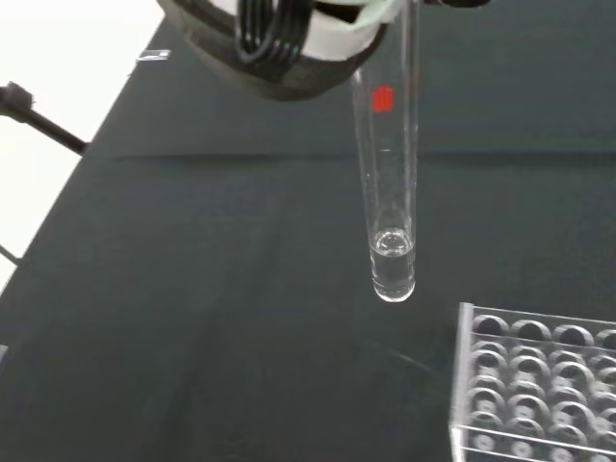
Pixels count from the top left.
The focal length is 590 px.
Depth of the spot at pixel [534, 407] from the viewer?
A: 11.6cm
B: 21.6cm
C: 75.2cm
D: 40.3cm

D

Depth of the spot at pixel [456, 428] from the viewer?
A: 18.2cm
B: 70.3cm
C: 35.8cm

C

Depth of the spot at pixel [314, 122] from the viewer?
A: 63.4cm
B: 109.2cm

A

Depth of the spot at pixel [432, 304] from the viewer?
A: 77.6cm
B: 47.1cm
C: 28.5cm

B

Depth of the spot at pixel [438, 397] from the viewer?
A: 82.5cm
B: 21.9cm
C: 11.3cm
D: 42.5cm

D

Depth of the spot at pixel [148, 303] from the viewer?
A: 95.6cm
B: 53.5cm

B

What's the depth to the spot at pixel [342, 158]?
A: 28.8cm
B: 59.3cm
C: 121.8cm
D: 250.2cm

B

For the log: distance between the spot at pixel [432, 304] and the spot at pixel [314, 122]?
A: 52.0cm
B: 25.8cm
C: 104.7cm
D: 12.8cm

B

